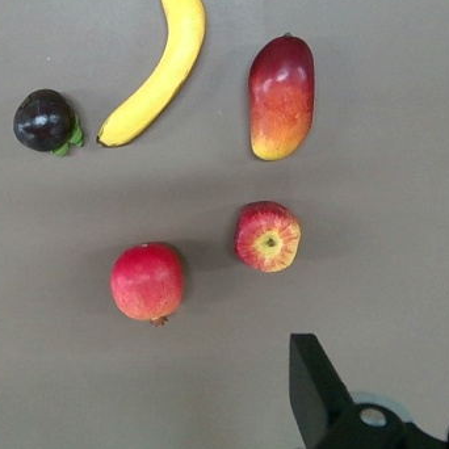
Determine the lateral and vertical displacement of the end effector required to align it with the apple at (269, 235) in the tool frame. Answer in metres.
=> right: 0.102 metres and down: 0.044 metres
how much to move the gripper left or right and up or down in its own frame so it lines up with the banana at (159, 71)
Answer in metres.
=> left: 0.005 metres and up: 0.114 metres
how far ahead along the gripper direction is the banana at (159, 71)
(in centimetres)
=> 34.0 centimetres
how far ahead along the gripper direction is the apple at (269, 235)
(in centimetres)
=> 32.7 centimetres
